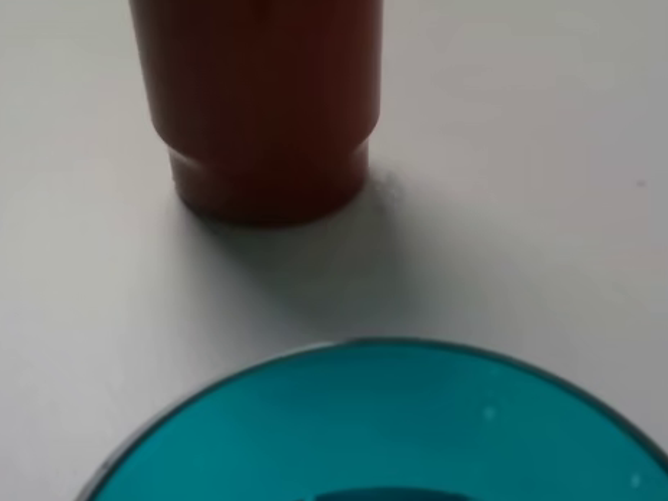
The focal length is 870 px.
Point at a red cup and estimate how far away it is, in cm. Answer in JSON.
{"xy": [261, 51], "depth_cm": 23.9}
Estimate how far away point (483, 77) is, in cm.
37.0
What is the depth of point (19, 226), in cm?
28.5
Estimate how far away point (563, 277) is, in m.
0.27
